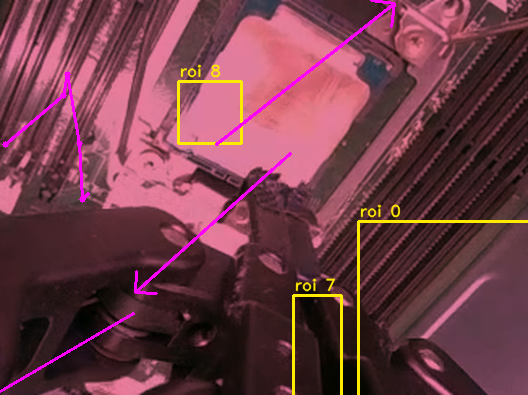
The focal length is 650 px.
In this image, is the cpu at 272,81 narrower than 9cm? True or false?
True
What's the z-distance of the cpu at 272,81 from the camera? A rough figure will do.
18cm
